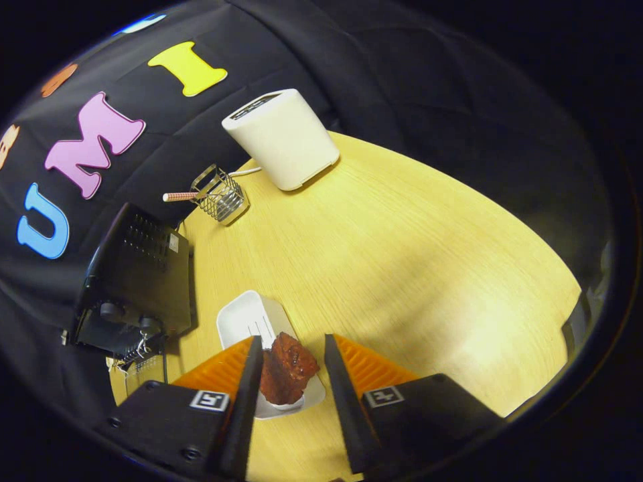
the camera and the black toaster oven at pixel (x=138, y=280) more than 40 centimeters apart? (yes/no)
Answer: No
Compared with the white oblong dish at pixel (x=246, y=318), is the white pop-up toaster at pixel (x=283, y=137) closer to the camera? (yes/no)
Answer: No
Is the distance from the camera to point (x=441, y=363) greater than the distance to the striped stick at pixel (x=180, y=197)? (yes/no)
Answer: No
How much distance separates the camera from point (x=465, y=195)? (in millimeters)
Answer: 198 millimeters
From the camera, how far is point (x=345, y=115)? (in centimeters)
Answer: 74.8 centimeters
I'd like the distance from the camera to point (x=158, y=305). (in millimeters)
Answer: 230 millimeters
